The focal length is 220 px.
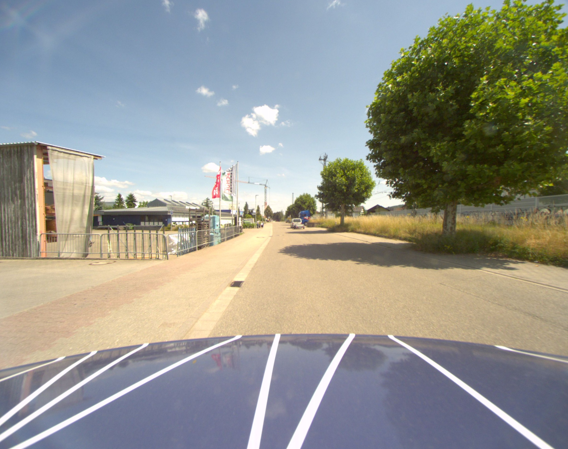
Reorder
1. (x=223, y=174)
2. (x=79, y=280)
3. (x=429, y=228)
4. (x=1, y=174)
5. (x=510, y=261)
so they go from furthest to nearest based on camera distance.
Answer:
(x=223, y=174) > (x=429, y=228) > (x=1, y=174) > (x=510, y=261) > (x=79, y=280)

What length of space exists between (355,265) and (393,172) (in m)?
5.33

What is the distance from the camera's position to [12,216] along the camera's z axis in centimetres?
921

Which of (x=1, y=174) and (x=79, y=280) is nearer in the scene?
(x=79, y=280)

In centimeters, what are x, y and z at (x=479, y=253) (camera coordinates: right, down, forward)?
(761, 113, 880)

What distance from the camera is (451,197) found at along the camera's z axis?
27.1 feet

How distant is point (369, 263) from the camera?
8.74 meters

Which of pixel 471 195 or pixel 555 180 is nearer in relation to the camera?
pixel 555 180

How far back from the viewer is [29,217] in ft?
29.7

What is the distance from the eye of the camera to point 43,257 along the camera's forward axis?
9.40 metres

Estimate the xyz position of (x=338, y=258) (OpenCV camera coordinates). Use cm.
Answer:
(235, 148, 962)

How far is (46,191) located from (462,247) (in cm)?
1792

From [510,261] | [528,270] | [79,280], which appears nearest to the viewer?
[79,280]

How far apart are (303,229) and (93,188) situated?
95.3ft

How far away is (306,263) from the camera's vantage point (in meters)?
8.59

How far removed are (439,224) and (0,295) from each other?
61.5 ft

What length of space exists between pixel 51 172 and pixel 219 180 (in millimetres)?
15478

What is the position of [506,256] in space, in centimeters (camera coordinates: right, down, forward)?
(813, 116, 826)

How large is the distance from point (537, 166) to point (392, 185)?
15.5 feet

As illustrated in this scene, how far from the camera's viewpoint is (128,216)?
45.6 m

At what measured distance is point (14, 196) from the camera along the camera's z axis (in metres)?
9.13

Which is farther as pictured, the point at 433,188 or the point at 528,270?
the point at 433,188

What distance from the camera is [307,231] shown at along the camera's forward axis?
30060mm
